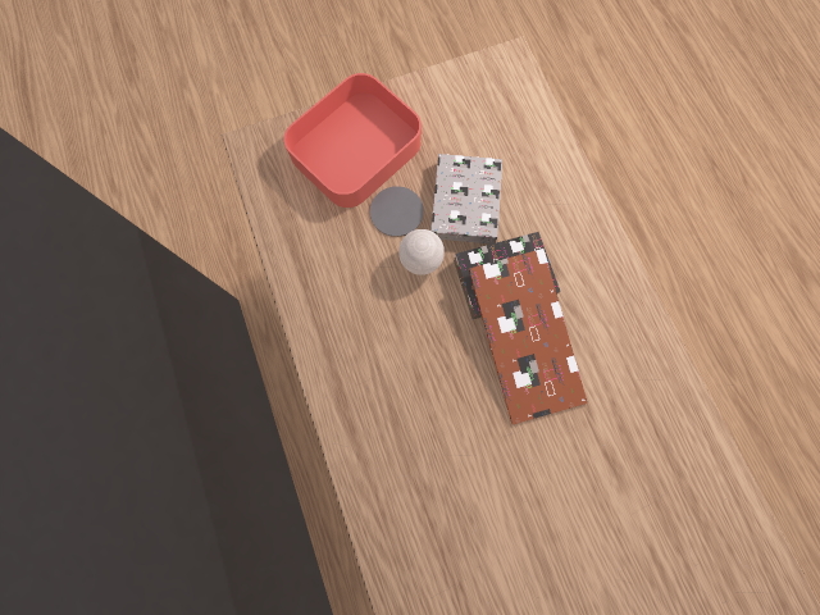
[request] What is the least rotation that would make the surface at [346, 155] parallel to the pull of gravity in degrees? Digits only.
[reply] 90
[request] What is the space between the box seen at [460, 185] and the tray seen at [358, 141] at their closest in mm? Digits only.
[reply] 41
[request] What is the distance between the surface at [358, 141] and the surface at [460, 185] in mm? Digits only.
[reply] 204
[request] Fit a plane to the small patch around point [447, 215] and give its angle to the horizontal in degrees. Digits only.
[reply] 0
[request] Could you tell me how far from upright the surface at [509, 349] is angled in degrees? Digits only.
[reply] 78
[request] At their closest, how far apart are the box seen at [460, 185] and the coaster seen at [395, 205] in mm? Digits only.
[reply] 15
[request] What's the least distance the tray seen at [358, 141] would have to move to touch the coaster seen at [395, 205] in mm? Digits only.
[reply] 8
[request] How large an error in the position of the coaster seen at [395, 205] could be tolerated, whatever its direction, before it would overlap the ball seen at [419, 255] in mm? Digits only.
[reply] 24
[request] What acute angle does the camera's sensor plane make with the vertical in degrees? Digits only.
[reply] 76
